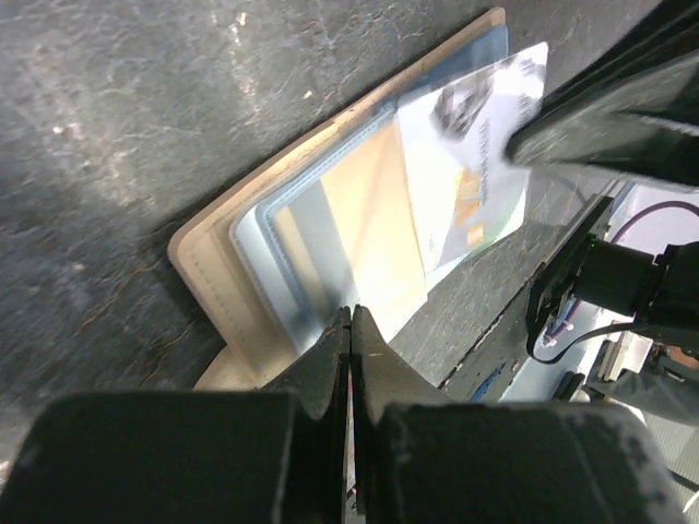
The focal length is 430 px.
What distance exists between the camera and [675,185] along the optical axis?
16.5cm

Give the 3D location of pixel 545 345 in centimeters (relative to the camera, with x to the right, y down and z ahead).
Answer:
(20.7, 9.0, 46.5)

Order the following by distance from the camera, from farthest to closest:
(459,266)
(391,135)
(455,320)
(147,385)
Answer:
(455,320) → (459,266) → (391,135) → (147,385)

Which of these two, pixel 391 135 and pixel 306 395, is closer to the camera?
pixel 306 395

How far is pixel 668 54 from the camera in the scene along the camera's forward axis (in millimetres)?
136

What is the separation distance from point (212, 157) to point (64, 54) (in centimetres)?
3.4

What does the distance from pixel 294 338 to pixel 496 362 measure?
26.2 cm

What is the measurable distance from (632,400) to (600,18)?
1.618 m

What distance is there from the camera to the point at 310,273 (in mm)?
129

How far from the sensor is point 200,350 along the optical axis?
11.7 centimetres

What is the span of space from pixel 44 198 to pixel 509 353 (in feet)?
1.179

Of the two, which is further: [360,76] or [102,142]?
[360,76]

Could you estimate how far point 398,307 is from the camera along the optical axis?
0.179 meters

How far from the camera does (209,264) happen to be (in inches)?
4.03

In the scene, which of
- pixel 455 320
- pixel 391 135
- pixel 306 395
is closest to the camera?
pixel 306 395

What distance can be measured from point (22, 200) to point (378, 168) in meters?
0.092

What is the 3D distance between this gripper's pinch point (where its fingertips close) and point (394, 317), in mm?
37

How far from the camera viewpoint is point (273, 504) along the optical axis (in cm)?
3.4

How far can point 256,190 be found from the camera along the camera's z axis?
10.8 cm

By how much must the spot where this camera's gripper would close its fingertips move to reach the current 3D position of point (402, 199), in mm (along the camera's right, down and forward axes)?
(18, -42, 1)

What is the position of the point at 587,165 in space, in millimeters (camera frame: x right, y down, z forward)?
(90, -38, 166)

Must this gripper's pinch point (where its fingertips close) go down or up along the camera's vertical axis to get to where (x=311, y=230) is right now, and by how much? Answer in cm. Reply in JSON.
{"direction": "up", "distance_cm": 2.9}

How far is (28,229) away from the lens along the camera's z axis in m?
0.077

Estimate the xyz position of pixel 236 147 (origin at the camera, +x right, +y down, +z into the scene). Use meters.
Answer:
(-0.029, -0.028, 0.104)

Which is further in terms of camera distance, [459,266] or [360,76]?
[459,266]

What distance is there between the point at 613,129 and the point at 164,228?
156mm

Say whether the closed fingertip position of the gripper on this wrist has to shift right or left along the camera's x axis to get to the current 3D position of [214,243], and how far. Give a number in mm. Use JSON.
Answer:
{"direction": "left", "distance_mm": 32}
